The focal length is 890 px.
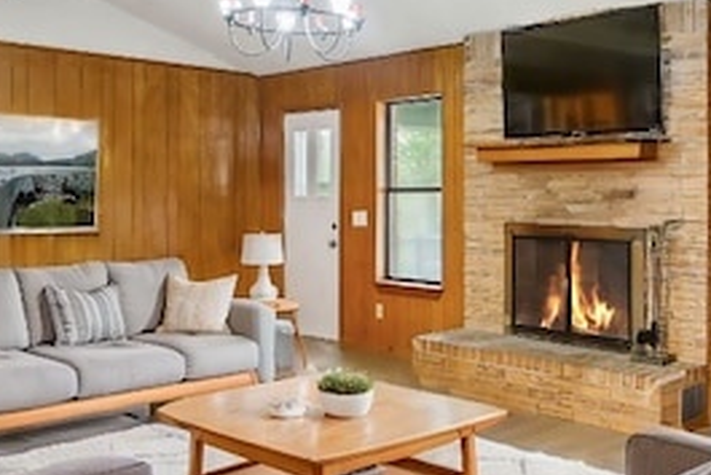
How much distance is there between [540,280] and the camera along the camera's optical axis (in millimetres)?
5799

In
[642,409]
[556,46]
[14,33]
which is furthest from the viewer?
[14,33]

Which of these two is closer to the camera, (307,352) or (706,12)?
(706,12)

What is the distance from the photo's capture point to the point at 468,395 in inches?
221

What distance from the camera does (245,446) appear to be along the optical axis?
3263mm

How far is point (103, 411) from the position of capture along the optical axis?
5.25 m

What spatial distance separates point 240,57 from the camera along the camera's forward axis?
25.8 ft

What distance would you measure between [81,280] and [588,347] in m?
3.13

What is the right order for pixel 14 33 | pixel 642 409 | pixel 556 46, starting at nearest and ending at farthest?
pixel 642 409 → pixel 556 46 → pixel 14 33

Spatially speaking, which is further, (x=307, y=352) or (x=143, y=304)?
(x=307, y=352)

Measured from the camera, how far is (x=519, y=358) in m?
5.29

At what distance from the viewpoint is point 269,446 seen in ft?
10.4

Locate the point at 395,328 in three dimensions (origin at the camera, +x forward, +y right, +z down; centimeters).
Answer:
(710, 35, 71)

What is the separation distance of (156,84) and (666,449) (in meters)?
6.12

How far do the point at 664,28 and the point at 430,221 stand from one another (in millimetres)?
2619

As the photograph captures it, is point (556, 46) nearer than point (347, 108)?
Yes

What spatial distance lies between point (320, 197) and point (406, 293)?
1278 mm

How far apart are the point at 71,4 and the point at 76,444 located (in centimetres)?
365

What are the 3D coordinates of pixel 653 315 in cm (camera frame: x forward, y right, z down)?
(507, 176, 47)

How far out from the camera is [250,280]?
823cm

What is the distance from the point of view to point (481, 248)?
20.3 ft

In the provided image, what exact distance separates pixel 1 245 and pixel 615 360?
4447 mm

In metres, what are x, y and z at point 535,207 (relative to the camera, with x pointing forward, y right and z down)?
(5.82, 1.20, -0.20)
